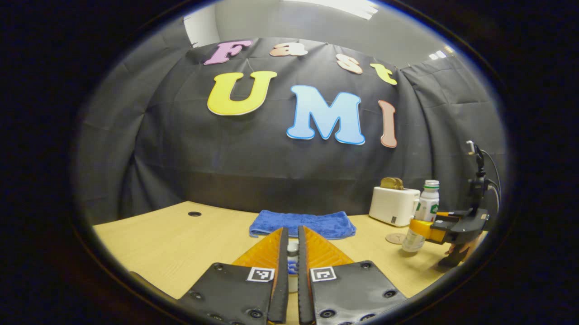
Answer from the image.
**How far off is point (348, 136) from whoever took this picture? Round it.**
63 cm

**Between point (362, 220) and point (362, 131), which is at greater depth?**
point (362, 131)

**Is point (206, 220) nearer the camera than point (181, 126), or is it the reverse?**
point (206, 220)

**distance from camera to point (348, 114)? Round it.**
64 cm

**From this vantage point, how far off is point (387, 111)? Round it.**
67 cm

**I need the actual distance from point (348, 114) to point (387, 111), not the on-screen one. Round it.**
32 cm

